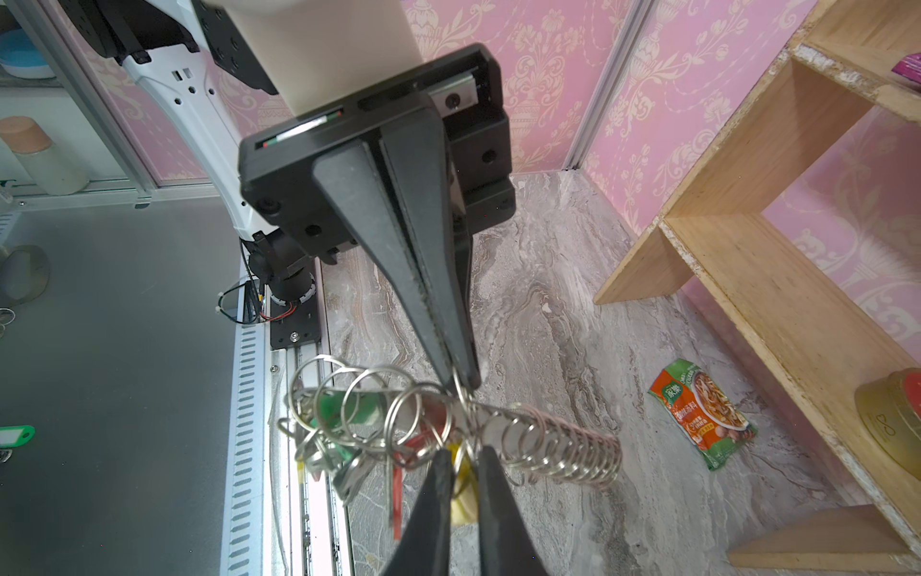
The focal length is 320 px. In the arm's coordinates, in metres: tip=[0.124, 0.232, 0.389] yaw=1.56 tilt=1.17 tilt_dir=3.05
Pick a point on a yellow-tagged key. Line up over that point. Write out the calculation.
Yellow-tagged key: at (463, 481)
Spot straight below the gripper: (405, 543)
Offset right in the picture ≈ 0.000 m
Offset up in the picture ≈ -0.004 m
Picture right, in the arm's axes = (cos(yaw), sin(yaw)) = (cos(1.56), sin(1.56)) = (0.011, 1.000)
Picture up, in the arm's axes = (-sin(yaw), cos(yaw)) = (-1.000, 0.011)
Move = offset right × picture right + offset up × picture up = 0.000 × (0.011, 1.000) + (-0.004) × (-1.000, 0.011) = (0.004, 0.000) m
Target = tip + move = (0.124, 0.232) + (0.004, 0.000) = (0.128, 0.232) m
Length of the move = √(0.004² + 0.000²) = 0.004 m
Lined up already (within 0.02 m)? 0.004 < 0.02, so yes
